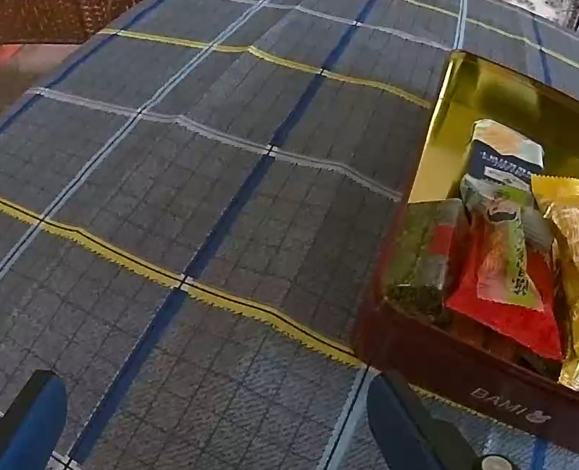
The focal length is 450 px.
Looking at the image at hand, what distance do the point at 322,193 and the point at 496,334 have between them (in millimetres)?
133

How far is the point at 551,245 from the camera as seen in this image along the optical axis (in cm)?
20.8

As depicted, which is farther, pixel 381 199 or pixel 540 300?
pixel 381 199

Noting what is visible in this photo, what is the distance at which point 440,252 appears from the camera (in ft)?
0.654

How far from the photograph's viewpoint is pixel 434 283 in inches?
7.40

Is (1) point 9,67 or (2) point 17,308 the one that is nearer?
(2) point 17,308

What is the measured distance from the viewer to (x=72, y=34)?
1.364 m

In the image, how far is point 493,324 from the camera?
0.564 feet

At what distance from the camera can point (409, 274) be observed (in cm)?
19.7

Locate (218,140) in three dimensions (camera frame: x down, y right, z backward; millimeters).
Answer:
(-63, -46, -291)

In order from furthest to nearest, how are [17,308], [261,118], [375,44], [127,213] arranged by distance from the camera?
[375,44] → [261,118] → [127,213] → [17,308]

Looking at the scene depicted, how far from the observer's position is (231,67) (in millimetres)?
344

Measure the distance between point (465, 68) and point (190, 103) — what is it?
210mm

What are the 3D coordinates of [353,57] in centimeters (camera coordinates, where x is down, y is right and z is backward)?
(-15.4, 6.0, -36.8)

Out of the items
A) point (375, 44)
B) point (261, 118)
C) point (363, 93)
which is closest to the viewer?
point (261, 118)

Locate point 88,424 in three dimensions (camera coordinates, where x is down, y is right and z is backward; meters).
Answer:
(0.086, -0.089, -0.174)

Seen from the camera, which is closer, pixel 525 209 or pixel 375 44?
pixel 525 209

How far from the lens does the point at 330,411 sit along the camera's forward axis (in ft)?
0.625

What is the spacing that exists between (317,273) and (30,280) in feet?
0.519

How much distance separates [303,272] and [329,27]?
0.912 feet

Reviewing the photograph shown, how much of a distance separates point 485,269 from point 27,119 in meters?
0.331

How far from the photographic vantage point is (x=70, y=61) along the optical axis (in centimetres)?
35.1

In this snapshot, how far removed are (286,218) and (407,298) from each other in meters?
0.088
